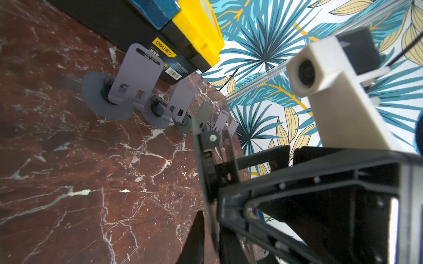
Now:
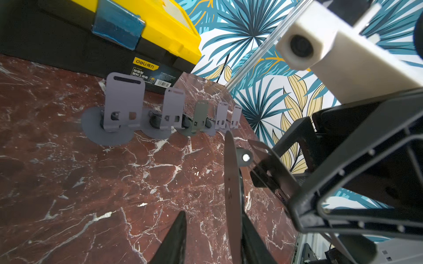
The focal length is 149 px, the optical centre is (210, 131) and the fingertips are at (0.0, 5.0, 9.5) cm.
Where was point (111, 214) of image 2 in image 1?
[90, 192]
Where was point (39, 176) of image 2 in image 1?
[17, 126]
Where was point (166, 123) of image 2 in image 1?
[169, 114]
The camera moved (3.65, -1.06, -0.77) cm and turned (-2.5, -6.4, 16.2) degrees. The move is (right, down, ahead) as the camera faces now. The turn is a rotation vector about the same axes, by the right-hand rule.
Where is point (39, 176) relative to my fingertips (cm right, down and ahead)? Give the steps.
Match in image 1: (17, 126)
Lens distortion: small
Corrected for the turn = (17, 126) rotated by (2.5, 6.4, -16.2) degrees = (61, 166)
Parallax in x = 61 - 39 = 22 px
Pixels from centre = 61 - 210 = -149 px
Depth = (focal length · move right - pixels from centre · move ahead) / parallax = (149 · 3.65 - (-149) · (-0.77)) / 22 = (543.85 - 114.73) / 22 = 429.12 / 22 = 19.5 cm
Right of the camera ≈ -22.7 cm
Down from the camera ≈ 5.6 cm
Offset = (right, down, depth) - fingertips = (-22.7, 5.6, 19.5) - (0.0, 5.0, 9.5) = (-22.7, 0.6, 10.0) cm
Would the fingertips close on that exact spot? no
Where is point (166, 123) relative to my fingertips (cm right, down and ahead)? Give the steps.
Match in image 1: (169, 114)
Lens distortion: small
Corrected for the turn = (169, 114) rotated by (2.5, 6.4, -16.2) degrees = (182, 118)
Parallax in x = 182 - 166 = 16 px
Pixels from centre = 182 - 210 = -28 px
Depth = (focal length · move right - pixels from centre · move ahead) / parallax = (149 · 3.65 - (-28) · (-0.77)) / 16 = (543.85 - 21.56) / 16 = 522.29 / 16 = 32.6 cm
Right of the camera ≈ -9.7 cm
Down from the camera ≈ -1.6 cm
Offset = (right, down, depth) - fingertips = (-9.7, -1.6, 32.6) - (0.0, 5.0, 9.5) = (-9.7, -6.6, 23.1) cm
Would the fingertips close on that exact spot? no
